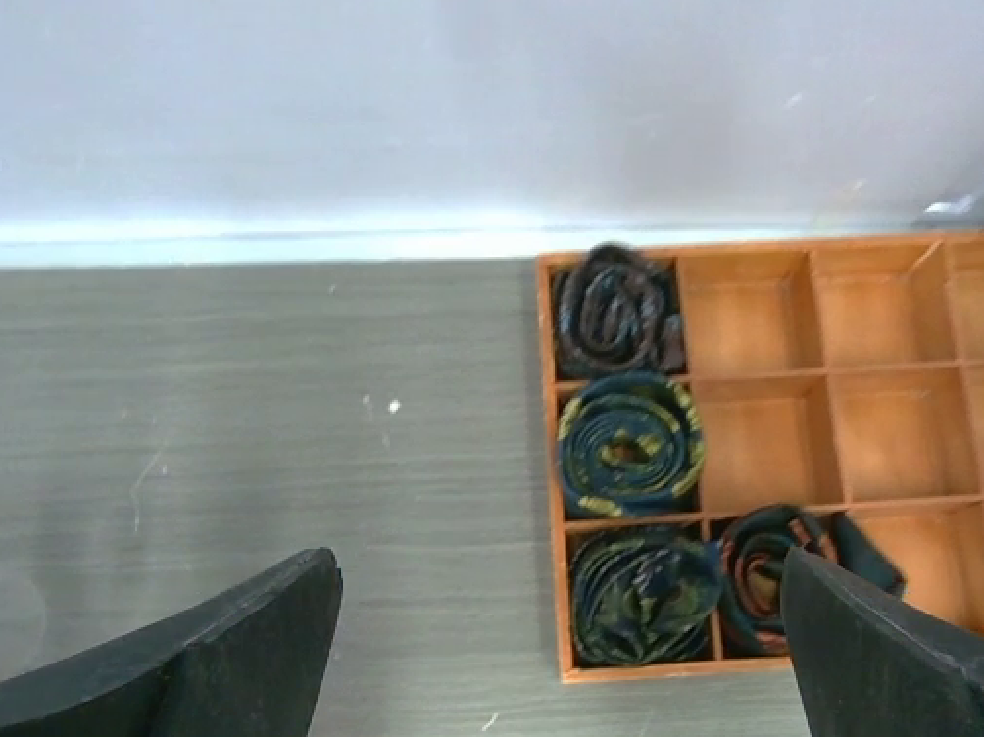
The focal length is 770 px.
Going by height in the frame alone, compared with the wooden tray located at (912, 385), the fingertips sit lower.
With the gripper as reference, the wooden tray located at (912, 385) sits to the right.
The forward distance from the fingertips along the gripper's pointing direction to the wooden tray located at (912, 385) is 28 cm.
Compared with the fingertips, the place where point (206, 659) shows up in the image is lower.
